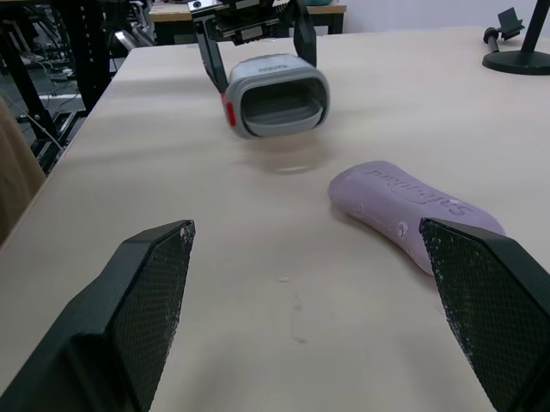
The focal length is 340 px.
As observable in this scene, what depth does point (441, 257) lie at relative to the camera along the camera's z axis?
0.09 m

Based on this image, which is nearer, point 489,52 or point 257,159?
point 257,159

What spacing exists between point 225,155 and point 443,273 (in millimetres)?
223

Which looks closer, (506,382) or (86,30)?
(506,382)

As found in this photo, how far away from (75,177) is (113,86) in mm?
257

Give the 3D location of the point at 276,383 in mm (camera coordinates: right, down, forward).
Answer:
(0, 64, 121)

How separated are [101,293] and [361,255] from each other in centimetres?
14.2

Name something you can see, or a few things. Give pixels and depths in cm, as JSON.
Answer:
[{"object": "unwrapped soap", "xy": [412, 206], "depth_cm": 16.3}]

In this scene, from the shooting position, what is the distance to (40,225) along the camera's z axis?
0.708ft

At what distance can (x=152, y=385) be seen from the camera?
0.07 meters

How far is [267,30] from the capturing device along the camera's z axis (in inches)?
11.38

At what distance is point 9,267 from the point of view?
185mm

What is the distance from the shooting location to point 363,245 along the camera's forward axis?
187mm

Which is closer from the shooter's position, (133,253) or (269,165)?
(133,253)

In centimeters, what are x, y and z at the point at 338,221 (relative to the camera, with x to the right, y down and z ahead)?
(3.7, 0.8, 20.5)

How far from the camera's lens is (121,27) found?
121.4 centimetres

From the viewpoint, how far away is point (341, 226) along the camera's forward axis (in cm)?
20.1

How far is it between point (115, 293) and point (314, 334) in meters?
0.10
